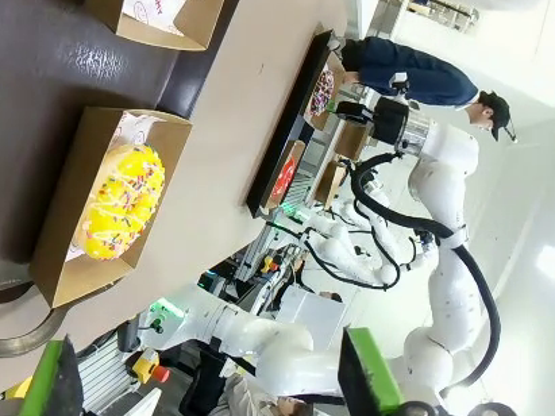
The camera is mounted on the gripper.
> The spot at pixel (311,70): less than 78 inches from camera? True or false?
True
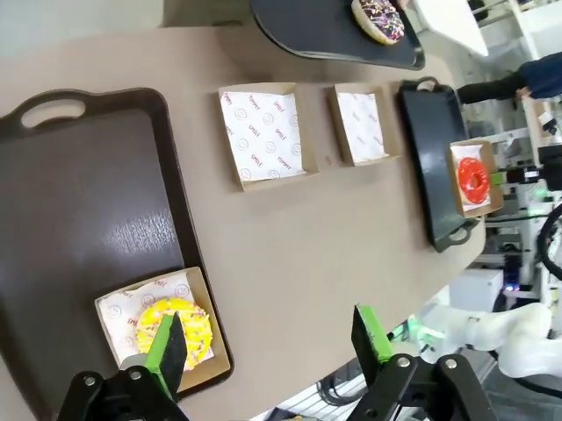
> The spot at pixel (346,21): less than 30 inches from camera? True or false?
True
